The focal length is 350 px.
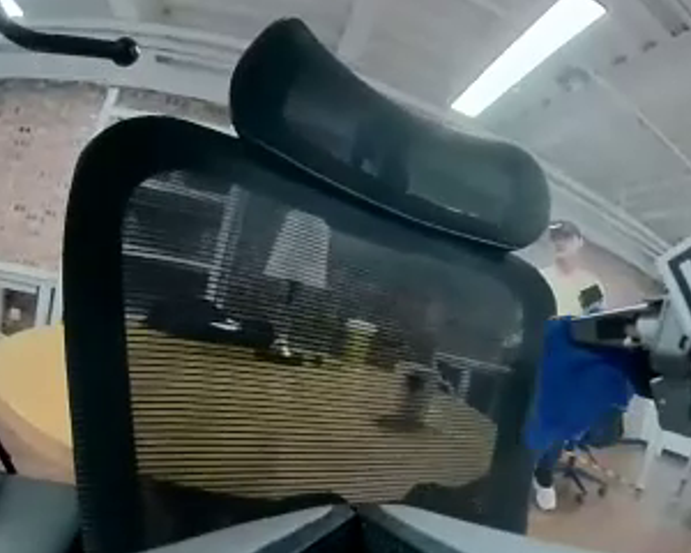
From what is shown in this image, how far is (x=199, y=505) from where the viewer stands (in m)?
0.204

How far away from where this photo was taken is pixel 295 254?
0.283 m

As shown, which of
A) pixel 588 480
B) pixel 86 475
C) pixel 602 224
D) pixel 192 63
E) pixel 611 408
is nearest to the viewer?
pixel 86 475

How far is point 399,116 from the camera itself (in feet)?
1.143

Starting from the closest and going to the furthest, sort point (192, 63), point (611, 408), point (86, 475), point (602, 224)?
1. point (86, 475)
2. point (611, 408)
3. point (192, 63)
4. point (602, 224)

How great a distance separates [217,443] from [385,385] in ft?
0.483

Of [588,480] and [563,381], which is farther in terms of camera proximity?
[588,480]

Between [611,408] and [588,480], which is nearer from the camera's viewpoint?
[611,408]

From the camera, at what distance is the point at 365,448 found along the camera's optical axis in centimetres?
26.7

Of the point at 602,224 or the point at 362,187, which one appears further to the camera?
the point at 602,224

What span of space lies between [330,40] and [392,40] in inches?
19.34

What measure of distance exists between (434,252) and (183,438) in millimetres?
281

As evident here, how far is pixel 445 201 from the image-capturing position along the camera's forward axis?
1.178 feet

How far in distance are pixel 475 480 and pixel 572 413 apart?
0.404 feet

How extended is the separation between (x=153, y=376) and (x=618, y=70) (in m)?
3.035

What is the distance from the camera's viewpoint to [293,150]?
28.8 cm

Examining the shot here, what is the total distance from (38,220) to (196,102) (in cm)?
162.0

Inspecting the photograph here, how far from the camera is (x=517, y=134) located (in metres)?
2.955

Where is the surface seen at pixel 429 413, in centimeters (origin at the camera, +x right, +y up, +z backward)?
(7.9, -12.7, -30.3)

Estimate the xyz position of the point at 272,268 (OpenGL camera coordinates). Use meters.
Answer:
(-0.057, 0.007, -0.271)

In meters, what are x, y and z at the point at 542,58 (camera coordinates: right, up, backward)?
(0.979, 1.131, -1.529)

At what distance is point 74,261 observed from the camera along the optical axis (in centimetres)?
19.5

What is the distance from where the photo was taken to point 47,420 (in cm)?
24.9
